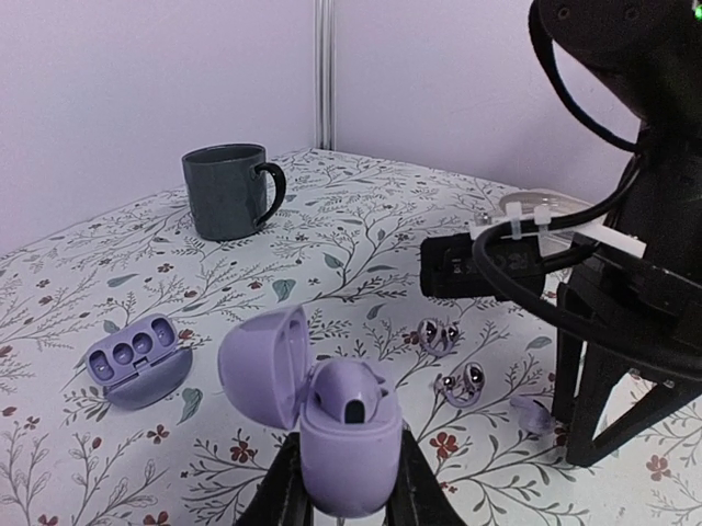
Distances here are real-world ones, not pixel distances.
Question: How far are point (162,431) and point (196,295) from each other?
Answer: ~0.136 m

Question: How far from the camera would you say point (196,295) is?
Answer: ~0.291 m

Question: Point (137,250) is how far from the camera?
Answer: ~0.362 m

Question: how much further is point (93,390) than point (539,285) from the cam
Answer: ~0.053 m

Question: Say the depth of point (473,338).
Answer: ~0.249 m

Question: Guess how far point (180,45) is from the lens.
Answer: ~0.474 m

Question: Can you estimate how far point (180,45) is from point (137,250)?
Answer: ~0.341 m

